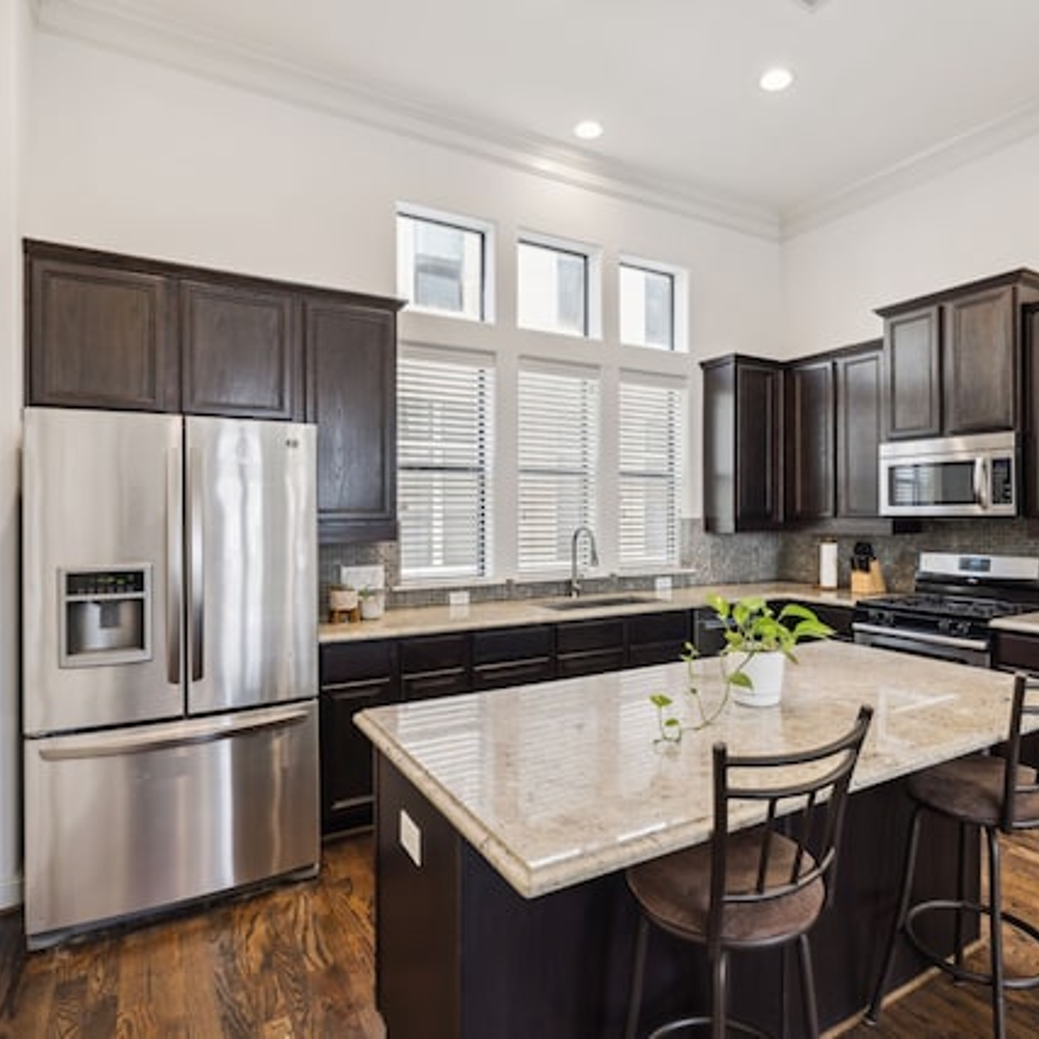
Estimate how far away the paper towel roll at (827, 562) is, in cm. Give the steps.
Opposite edges: (829, 540), (828, 590)
Physical size ≈ 35.3 cm
Apparent size = √((829 − 828)² + (590 − 540)²) = 50 px
Focal length ≈ 740 px
Depth = focal length × physical size / apparent size = 740 × 35.3 / 50 = 522.4 cm
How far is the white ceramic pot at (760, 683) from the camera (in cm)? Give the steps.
Opposite edges: (761, 651), (761, 708)
Physical size ≈ 16.5 cm
Apparent size = 708 − 651 = 57 px
Depth = focal length × physical size / apparent size = 740 × 16.5 / 57 = 214.2 cm
